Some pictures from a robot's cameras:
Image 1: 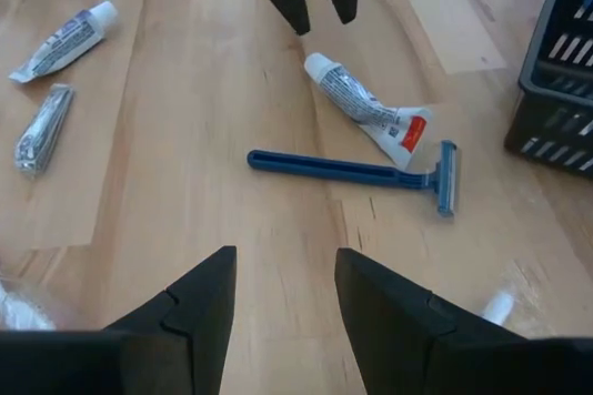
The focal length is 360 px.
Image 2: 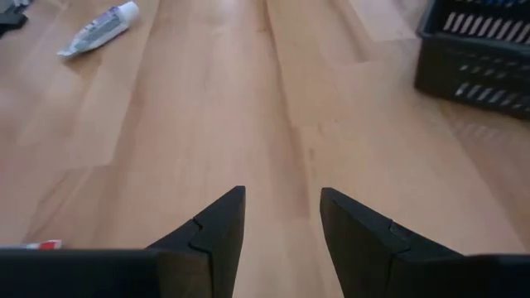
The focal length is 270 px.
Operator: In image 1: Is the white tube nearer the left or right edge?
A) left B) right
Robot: A
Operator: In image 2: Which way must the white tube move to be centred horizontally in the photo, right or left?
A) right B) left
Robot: A
